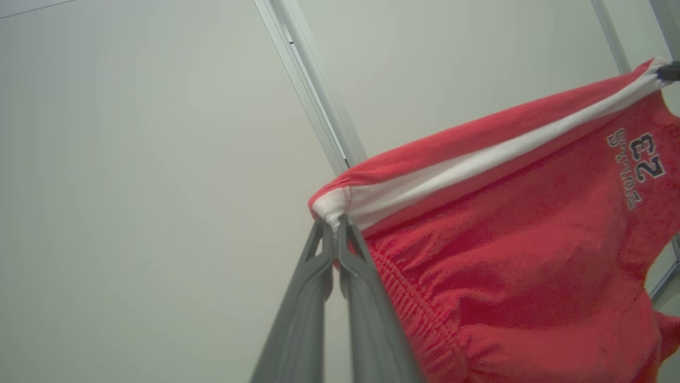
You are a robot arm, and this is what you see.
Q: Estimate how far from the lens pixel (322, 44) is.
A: I'd say 0.500 m.
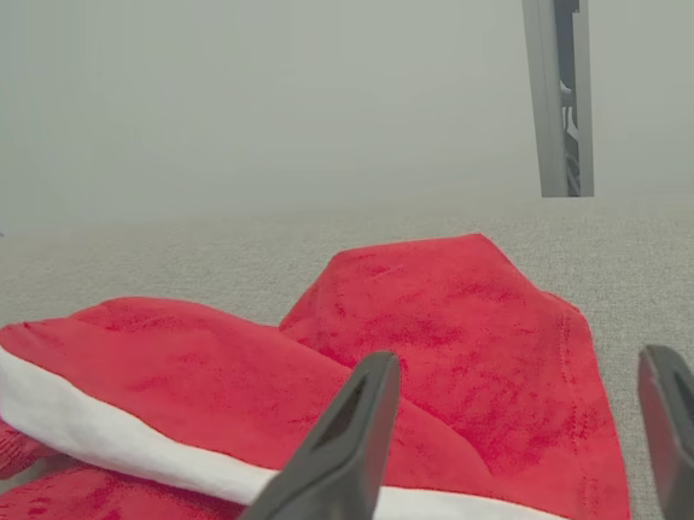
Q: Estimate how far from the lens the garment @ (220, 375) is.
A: I'd say 0.262 m.
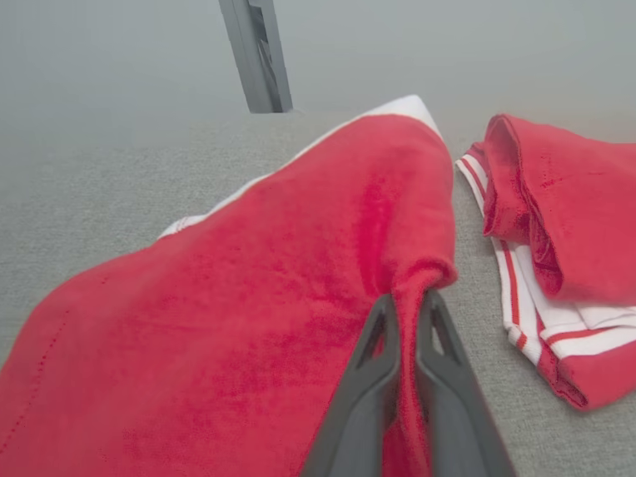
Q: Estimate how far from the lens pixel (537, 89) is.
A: I'd say 0.598 m.
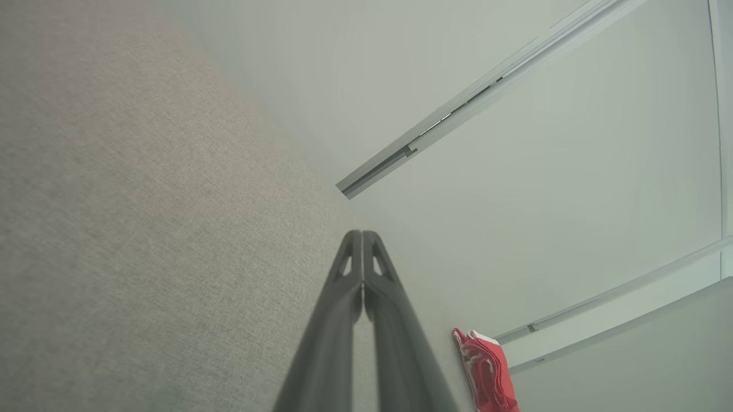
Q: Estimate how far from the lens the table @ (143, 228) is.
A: I'd say 0.175 m.
